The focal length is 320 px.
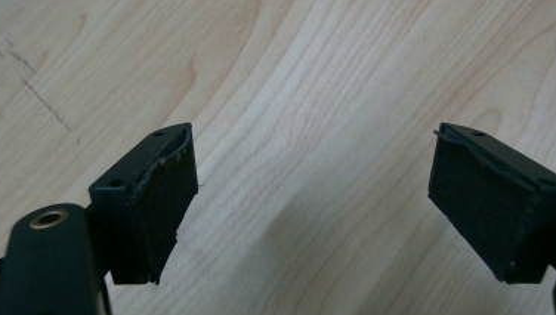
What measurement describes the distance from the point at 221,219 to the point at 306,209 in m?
0.035

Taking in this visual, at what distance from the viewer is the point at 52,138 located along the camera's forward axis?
0.564 ft

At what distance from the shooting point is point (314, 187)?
4.89 inches

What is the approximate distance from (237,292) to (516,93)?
12.7cm

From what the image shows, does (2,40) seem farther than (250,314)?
Yes

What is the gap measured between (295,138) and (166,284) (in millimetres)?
77

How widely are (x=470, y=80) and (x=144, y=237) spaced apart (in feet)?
0.415

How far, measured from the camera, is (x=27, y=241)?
6.4 cm

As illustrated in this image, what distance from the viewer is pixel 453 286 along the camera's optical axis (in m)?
0.100

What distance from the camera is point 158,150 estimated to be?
0.085 m

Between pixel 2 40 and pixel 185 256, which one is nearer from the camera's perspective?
pixel 185 256

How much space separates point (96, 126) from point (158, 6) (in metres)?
0.080

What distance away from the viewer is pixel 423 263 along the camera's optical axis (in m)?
0.105

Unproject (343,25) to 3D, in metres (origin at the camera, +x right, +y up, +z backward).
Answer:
(0.031, 0.062, -0.148)

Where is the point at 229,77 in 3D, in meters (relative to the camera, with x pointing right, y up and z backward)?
(-0.023, 0.039, -0.155)

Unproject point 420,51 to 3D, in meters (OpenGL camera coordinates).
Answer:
(0.061, 0.045, -0.133)

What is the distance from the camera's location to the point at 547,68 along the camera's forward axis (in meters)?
0.116

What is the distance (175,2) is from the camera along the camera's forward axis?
0.610 ft

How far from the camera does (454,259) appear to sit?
0.337 feet

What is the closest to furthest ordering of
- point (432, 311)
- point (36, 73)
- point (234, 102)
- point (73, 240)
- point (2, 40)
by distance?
1. point (73, 240)
2. point (432, 311)
3. point (234, 102)
4. point (36, 73)
5. point (2, 40)

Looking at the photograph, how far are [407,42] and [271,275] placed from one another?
11.2 cm

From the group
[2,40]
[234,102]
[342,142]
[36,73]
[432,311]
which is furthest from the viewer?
[2,40]

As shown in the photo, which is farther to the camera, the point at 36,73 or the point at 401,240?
the point at 36,73
